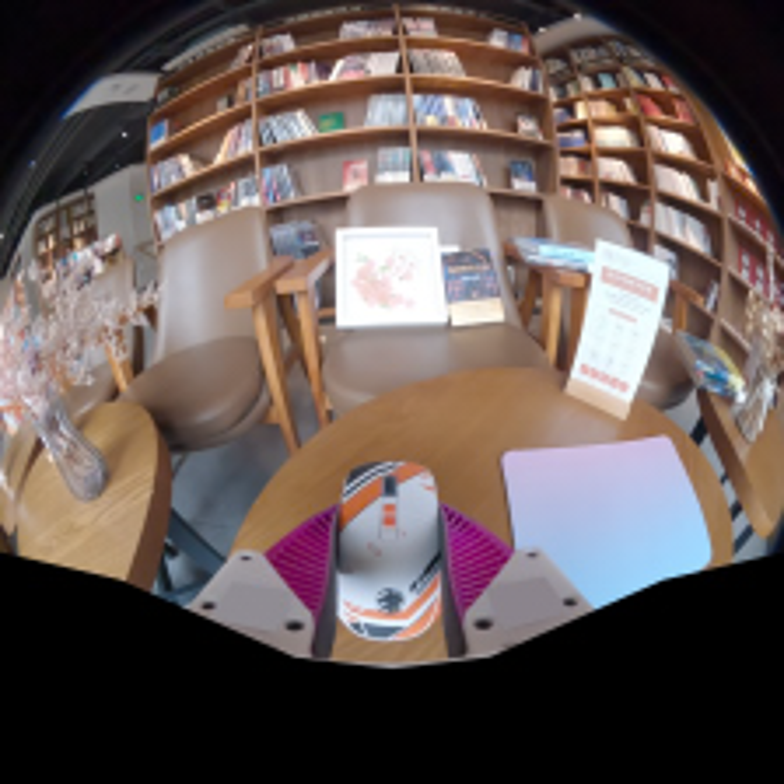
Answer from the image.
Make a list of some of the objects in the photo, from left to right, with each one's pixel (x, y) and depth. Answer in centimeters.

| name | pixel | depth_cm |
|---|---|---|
| brown leather chair | [215, 372] | 66.3 |
| brown leather chair | [362, 365] | 64.0 |
| pastel mouse pad | [386, 551] | 12.5 |
| white picture frame | [386, 278] | 77.4 |
| wooden side table | [460, 425] | 34.2 |
| dark blue book | [523, 173] | 137.5 |
| wooden side table | [544, 281] | 63.7 |
| white sign card | [628, 292] | 26.1 |

